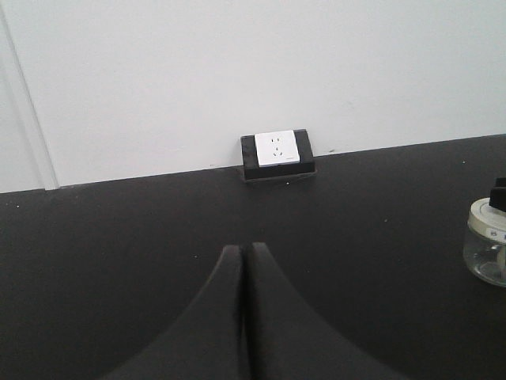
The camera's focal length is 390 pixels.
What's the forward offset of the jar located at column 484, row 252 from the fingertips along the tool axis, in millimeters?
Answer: 257 millimeters
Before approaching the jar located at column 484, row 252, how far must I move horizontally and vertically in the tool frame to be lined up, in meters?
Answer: right 0.265 meters, down 0.165 meters
